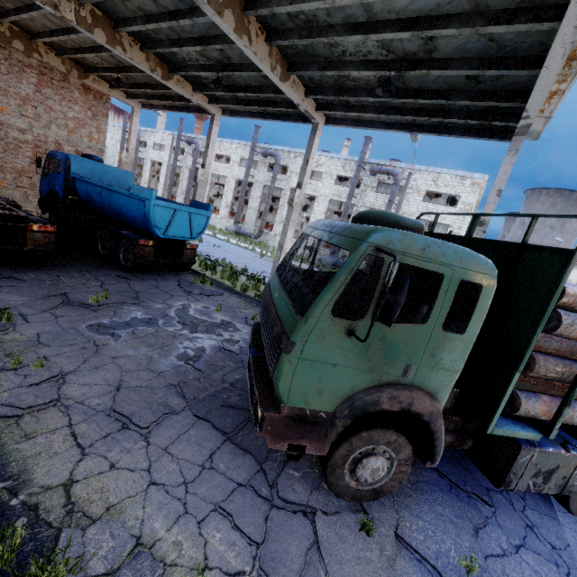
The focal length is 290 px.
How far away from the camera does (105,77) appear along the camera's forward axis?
51.7 feet

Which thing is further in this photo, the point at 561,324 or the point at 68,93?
the point at 68,93

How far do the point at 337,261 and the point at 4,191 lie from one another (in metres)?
24.7

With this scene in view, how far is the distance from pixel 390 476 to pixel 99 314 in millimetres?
7317

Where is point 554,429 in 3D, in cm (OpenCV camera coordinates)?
(348, 184, 377)

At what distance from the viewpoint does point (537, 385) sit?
153 inches

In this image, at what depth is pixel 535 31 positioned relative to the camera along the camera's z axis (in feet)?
18.8

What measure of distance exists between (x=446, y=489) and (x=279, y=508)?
2.97m

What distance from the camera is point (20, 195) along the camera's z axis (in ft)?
50.3

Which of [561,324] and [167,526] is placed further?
[561,324]

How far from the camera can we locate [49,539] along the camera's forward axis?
109 inches

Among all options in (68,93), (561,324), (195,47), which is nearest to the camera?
(561,324)

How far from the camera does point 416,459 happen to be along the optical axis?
5.27 m

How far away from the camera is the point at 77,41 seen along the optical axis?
1244cm

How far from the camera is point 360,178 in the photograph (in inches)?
1147

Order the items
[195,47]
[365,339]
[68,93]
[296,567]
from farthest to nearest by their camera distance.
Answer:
1. [68,93]
2. [195,47]
3. [296,567]
4. [365,339]

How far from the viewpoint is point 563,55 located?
522cm

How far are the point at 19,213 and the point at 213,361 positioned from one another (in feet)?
24.2

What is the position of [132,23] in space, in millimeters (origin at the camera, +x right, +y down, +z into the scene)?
(-5151, -8713, 9500)

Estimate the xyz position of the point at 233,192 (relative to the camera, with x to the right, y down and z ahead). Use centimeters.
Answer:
(-710, -1249, 3753)

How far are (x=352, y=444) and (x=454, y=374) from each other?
1.58 metres

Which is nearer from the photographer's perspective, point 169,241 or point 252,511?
point 252,511

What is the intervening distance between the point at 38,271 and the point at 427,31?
12.0 meters
